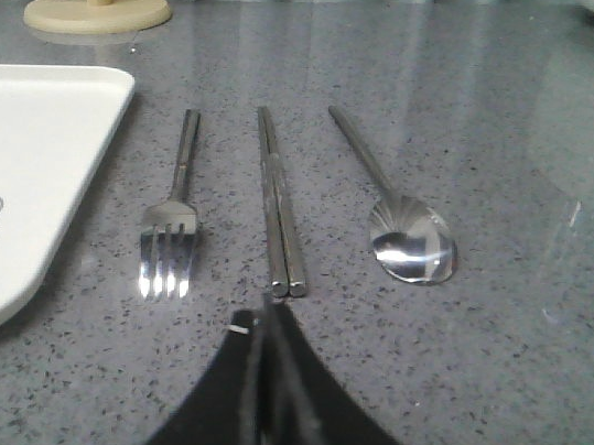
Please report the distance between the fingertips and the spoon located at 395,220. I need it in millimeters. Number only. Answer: 156
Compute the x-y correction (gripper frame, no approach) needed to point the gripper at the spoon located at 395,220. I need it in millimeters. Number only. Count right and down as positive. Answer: (62, 28)
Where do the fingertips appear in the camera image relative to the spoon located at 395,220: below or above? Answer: below
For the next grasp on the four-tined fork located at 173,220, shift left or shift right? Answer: left
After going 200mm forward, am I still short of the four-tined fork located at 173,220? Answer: nope
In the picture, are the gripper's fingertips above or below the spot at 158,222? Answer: below
